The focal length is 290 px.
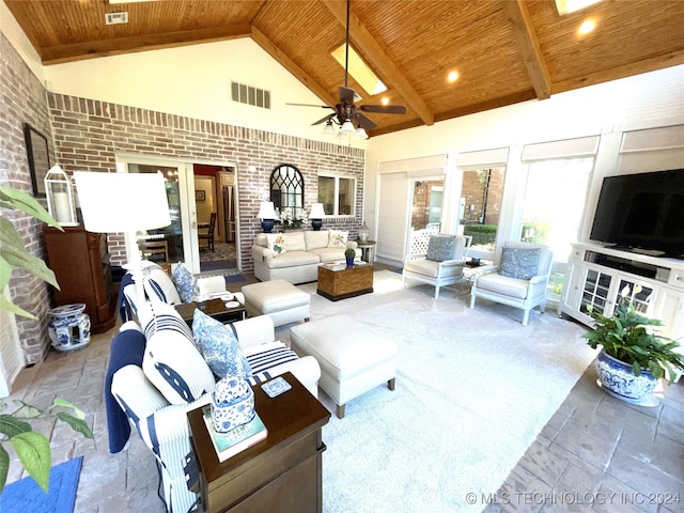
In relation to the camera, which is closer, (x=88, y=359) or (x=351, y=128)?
(x=88, y=359)

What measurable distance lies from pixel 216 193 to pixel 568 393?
846 centimetres

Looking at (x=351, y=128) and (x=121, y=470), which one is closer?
(x=121, y=470)

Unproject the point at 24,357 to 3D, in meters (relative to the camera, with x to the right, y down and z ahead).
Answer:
(-2.60, 0.83, 2.36)

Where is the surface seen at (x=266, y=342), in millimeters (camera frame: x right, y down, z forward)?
(-569, 649, 2180)

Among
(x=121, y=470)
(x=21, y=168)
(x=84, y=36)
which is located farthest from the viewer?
(x=84, y=36)

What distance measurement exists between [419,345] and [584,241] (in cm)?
271

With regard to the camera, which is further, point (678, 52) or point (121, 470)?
point (678, 52)

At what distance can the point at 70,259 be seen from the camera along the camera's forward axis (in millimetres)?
2770

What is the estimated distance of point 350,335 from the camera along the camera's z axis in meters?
2.16

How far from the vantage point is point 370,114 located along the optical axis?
604 centimetres

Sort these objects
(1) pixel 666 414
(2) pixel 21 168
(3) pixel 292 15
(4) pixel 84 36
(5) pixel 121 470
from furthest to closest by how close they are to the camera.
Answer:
(3) pixel 292 15, (4) pixel 84 36, (2) pixel 21 168, (1) pixel 666 414, (5) pixel 121 470

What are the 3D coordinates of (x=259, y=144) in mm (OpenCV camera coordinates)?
(-1510, -2036, 5266)

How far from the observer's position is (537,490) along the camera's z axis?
1.53m

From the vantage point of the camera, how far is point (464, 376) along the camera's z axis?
7.95 feet

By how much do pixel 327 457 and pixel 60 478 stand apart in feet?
4.57

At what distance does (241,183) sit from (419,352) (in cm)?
418

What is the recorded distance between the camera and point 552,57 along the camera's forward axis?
3.51 m

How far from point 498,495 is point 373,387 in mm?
880

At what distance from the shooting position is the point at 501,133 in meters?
4.43

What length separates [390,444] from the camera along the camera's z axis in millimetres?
1774

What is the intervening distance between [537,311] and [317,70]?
17.2 ft

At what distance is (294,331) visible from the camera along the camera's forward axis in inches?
90.0
